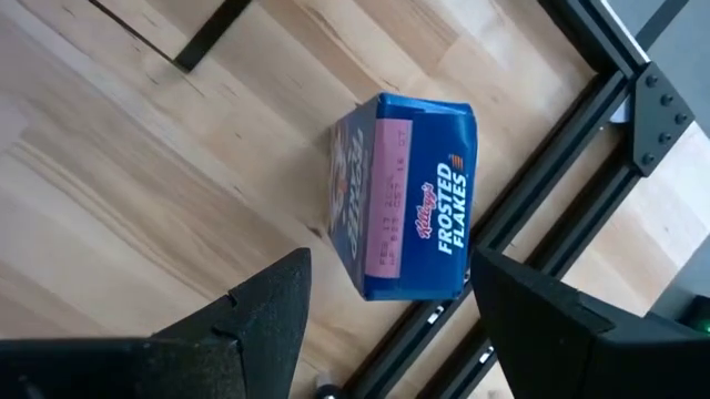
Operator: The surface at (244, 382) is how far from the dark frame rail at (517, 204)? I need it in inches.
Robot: 9.3
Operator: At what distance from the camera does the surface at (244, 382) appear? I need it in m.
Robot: 0.062
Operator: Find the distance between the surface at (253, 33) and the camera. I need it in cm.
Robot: 22.1
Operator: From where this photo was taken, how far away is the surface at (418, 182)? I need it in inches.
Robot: 4.8
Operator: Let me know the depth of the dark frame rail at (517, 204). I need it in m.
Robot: 0.256
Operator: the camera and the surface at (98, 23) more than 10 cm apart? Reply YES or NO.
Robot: YES
